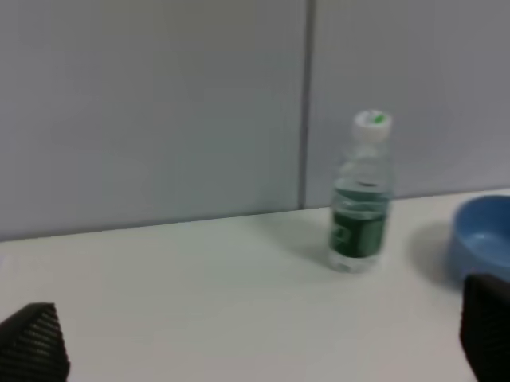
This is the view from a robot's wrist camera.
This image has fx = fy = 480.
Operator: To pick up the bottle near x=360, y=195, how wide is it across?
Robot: It's about 0.055 meters across.
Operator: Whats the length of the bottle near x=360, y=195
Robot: Around 0.165 meters, longest side.
